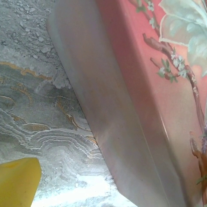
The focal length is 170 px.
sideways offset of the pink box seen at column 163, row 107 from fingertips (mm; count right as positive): 17
